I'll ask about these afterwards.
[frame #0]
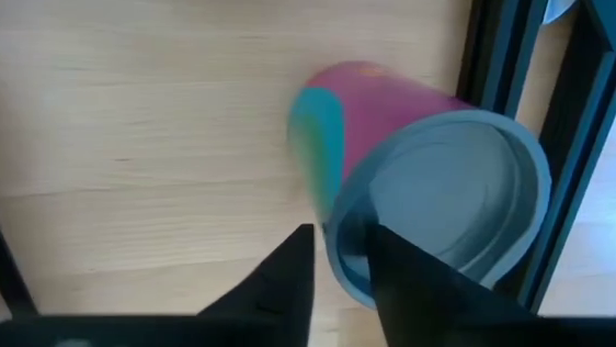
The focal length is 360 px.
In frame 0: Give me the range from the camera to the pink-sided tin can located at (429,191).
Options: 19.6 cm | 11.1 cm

11.1 cm

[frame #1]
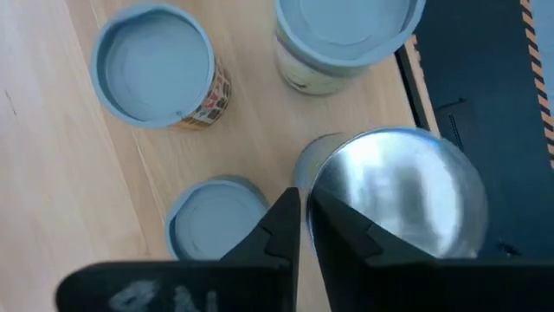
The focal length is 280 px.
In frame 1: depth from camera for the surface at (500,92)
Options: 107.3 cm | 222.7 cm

107.3 cm

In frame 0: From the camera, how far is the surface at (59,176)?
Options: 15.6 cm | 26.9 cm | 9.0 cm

15.6 cm

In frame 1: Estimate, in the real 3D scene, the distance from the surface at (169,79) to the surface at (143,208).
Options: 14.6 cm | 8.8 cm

14.6 cm

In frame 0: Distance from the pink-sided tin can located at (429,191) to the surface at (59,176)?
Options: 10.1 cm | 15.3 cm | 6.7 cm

15.3 cm

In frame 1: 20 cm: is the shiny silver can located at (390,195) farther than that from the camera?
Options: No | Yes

No

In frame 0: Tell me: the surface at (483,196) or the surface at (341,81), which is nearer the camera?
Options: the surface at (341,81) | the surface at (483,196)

the surface at (483,196)

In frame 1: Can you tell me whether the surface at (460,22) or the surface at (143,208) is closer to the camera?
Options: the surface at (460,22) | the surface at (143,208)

the surface at (143,208)

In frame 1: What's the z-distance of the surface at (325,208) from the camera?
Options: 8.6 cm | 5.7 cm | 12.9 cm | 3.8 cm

8.6 cm

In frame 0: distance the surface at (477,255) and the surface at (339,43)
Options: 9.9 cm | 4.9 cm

9.9 cm

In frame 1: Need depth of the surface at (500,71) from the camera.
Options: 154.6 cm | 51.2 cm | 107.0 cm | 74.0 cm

107.0 cm

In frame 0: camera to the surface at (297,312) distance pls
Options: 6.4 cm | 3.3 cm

6.4 cm

